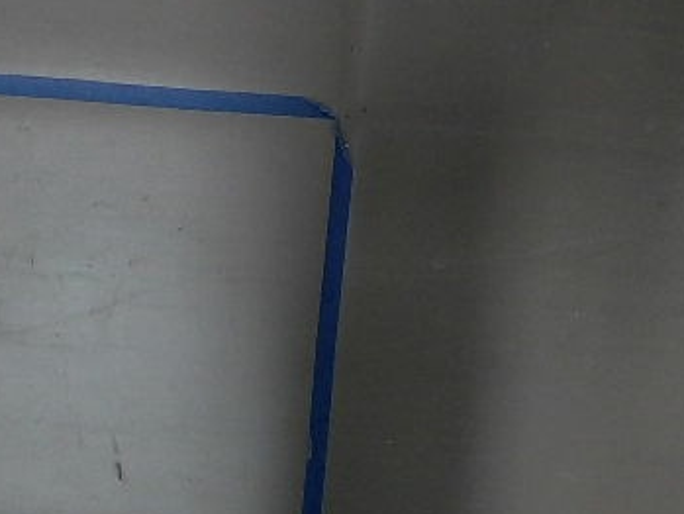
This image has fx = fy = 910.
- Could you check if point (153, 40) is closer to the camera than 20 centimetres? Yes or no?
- no
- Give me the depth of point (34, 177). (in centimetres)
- Looks like 43.1 centimetres.
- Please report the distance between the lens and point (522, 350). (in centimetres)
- 47.1 centimetres or so.
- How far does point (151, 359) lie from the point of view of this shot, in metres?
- Maybe 0.455 metres.
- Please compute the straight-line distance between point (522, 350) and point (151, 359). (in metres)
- It's about 0.188 metres.
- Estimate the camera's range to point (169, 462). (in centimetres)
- The camera is 46.7 centimetres from point (169, 462).
